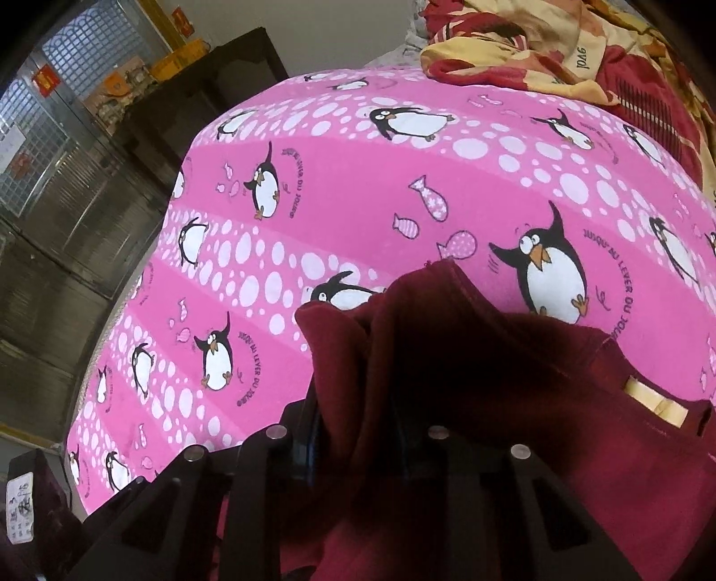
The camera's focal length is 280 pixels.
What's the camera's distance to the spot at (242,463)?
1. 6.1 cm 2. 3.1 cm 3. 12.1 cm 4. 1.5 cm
1. 6.1 cm

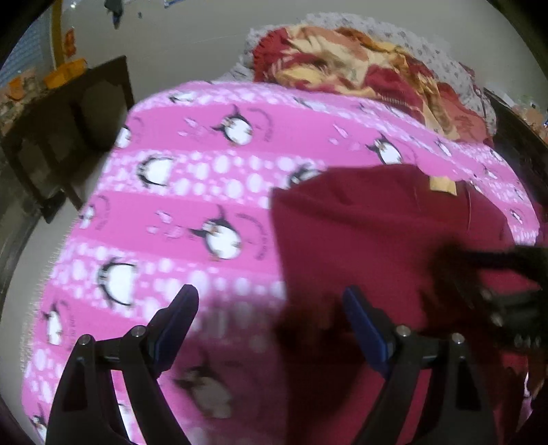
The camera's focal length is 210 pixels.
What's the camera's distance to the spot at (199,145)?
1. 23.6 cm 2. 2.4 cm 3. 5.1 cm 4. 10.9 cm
1. 23.6 cm

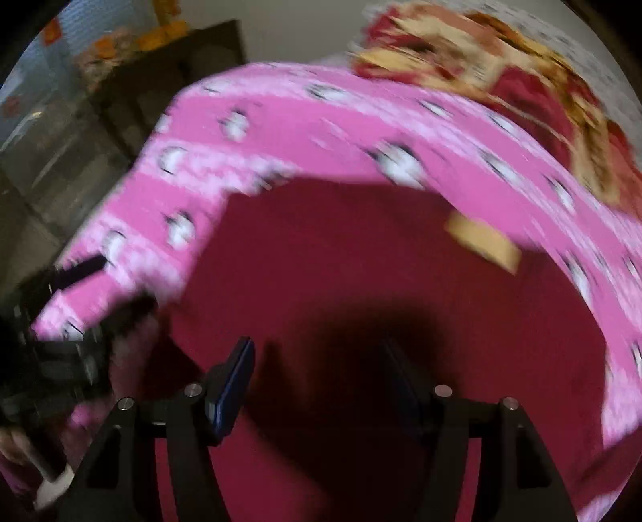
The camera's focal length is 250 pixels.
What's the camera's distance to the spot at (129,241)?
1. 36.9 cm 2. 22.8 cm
2. 22.8 cm

